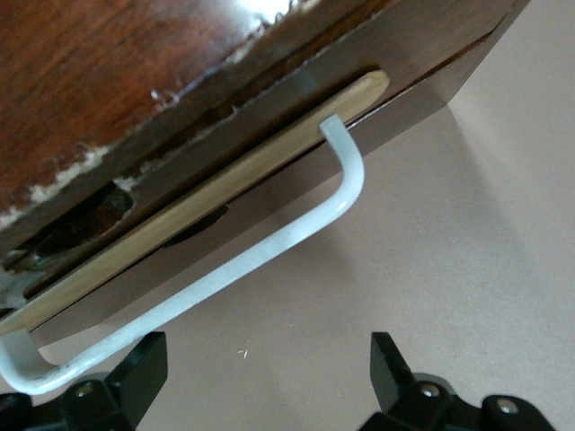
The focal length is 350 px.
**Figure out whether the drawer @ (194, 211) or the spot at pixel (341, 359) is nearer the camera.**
The drawer @ (194, 211).

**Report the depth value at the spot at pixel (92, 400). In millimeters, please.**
99mm.

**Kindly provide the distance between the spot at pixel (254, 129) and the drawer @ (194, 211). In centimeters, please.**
4.8cm.

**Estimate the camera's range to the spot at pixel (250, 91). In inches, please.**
3.1in.

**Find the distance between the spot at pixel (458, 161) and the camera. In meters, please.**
0.260m.

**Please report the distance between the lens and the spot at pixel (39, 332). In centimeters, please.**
19.2cm.

